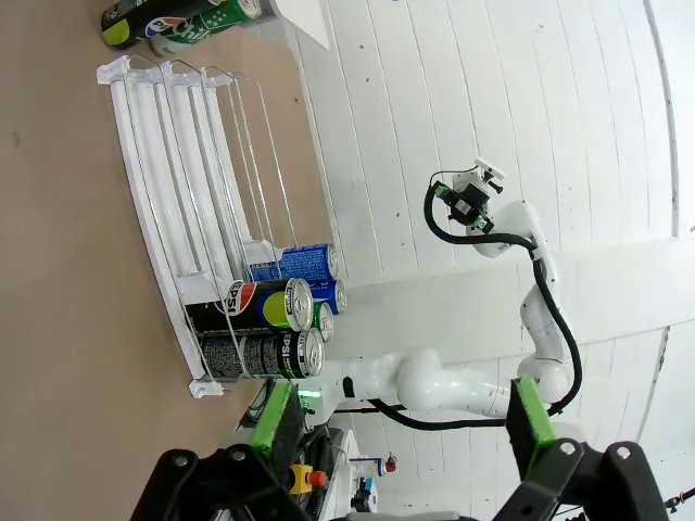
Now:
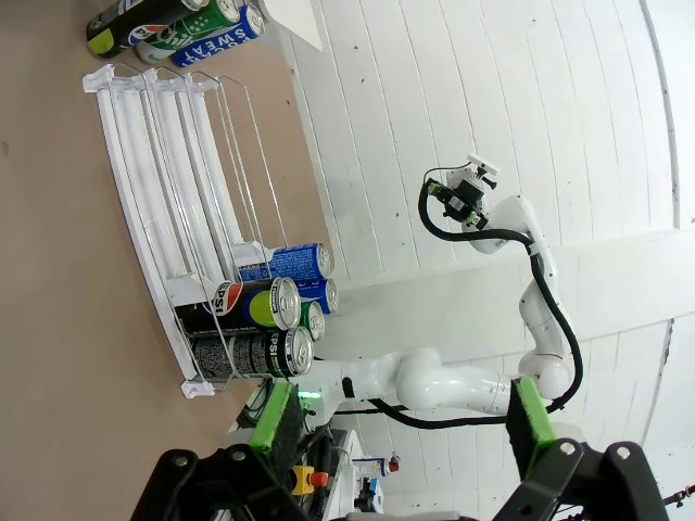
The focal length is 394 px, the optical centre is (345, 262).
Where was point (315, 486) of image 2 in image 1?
[313, 485]
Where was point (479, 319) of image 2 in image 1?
[476, 322]
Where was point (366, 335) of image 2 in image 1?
[363, 335]
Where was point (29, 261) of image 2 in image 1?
[40, 256]
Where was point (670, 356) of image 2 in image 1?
[665, 363]
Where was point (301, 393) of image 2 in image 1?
[301, 392]
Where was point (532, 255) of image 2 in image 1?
[535, 260]
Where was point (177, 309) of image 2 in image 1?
[188, 308]
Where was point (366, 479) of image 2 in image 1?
[362, 478]
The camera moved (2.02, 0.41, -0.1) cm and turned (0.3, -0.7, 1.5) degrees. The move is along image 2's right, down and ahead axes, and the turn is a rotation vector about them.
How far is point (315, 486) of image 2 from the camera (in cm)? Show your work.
Same point in image 1: (313, 485)
Lens distortion: too large to triangulate
Depth ≈ 87.9 cm
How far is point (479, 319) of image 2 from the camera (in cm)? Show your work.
Same point in image 1: (476, 322)
Lens distortion: small
Without the rotation = (476, 322) rotated by (-0.3, 0.7, -1.5) degrees = (483, 321)
Shift in x = 483 - 479 = 4 px, too small to triangulate
Depth ≈ 190.3 cm
